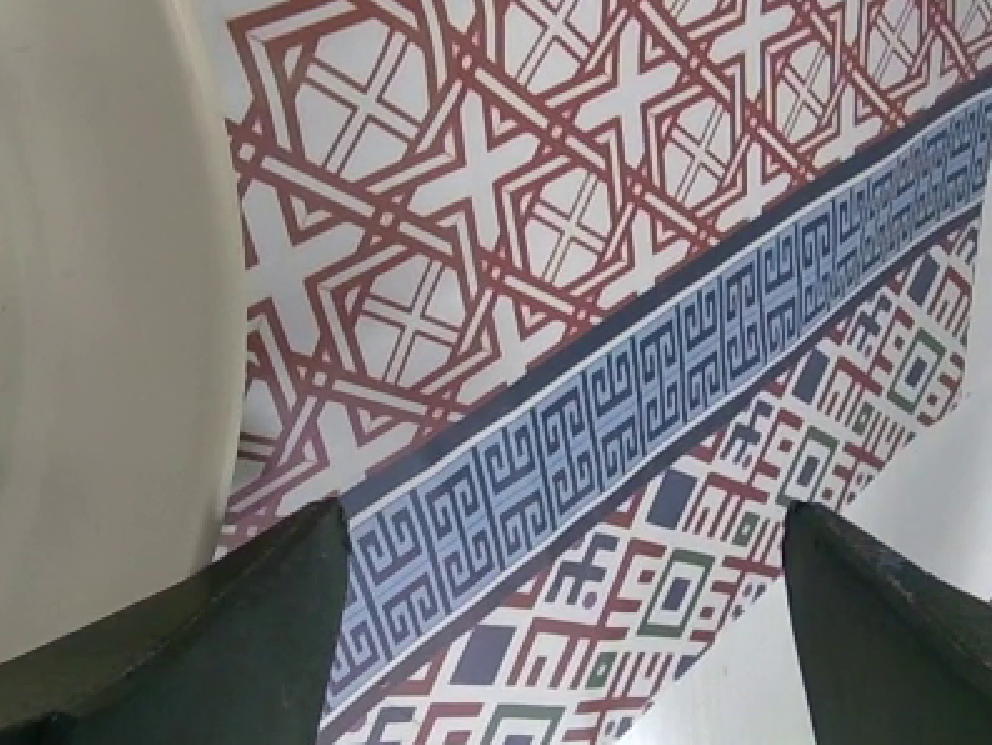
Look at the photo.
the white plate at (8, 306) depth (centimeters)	11.3
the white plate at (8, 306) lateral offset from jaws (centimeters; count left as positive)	6.4
